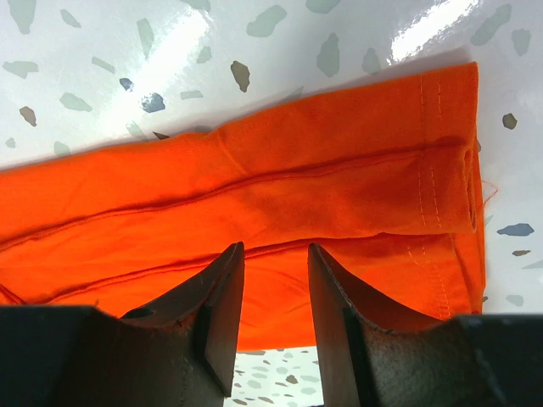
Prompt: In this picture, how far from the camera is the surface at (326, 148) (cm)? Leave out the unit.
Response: 15.1

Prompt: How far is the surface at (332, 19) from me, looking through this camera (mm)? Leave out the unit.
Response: 120

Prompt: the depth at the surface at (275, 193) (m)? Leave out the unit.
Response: 0.169

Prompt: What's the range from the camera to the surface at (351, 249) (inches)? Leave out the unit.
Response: 6.9

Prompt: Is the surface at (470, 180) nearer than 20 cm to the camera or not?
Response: yes

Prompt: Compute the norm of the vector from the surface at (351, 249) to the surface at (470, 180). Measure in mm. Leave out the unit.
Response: 65

